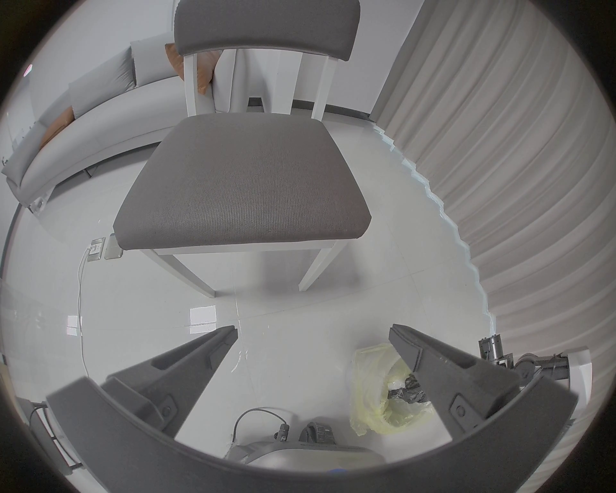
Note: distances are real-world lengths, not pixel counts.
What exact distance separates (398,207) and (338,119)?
3.915 feet

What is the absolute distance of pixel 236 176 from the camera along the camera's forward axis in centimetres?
21.4

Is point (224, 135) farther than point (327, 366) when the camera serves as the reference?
No

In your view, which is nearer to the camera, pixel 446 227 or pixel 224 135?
pixel 224 135

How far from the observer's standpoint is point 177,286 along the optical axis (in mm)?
505

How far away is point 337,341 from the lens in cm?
54.6

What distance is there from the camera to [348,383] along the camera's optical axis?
482 mm

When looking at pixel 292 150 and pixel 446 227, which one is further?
pixel 446 227

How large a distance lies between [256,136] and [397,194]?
1052 millimetres

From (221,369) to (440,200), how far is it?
5.658ft

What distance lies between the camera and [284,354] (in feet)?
1.617

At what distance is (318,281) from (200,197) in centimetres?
52.6

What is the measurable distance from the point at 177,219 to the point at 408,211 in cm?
116.3

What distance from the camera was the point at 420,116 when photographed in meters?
1.018

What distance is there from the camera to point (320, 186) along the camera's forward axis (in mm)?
237

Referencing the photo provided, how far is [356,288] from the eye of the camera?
65.7cm

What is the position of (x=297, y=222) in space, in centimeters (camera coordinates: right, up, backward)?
(-1.1, 3.0, -20.2)

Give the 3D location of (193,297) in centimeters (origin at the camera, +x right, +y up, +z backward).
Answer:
(-40.4, -17.6, -50.6)

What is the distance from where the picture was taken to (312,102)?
133.9 centimetres

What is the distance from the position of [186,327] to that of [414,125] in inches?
79.77

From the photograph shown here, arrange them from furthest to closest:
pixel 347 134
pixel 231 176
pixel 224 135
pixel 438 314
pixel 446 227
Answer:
pixel 347 134 > pixel 446 227 > pixel 438 314 > pixel 224 135 > pixel 231 176

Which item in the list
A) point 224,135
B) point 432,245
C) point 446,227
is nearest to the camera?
point 224,135

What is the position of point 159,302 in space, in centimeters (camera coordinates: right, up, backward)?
(-53.7, -19.8, -46.1)
